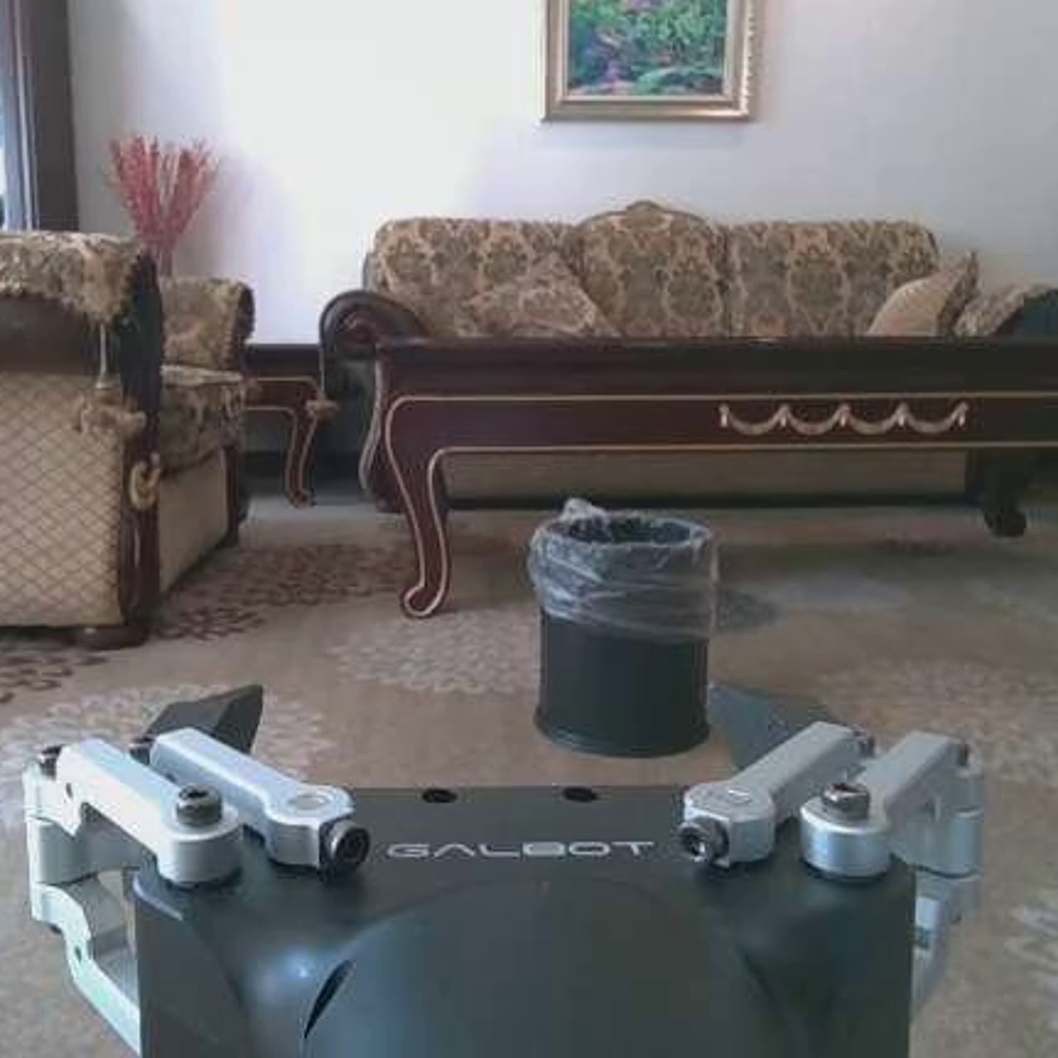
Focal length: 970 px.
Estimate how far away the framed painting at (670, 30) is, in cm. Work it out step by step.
True span ≈ 78.6 cm
Edge pixels: (546, 30), (754, 30)
Span in the image = 754 − 546 = 208 px
Depth = focal length × true span / span in the image = 970 × 78.6 / 208 = 366.5 cm
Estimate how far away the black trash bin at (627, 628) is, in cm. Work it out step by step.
True span ≈ 20.3 cm
Edge pixels: (543, 628), (710, 628)
Span in the image = 710 − 543 = 167 px
Depth = focal length × true span / span in the image = 970 × 20.3 / 167 = 117.9 cm
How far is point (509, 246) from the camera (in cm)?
343.4
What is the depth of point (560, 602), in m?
1.17
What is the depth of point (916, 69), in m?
3.65
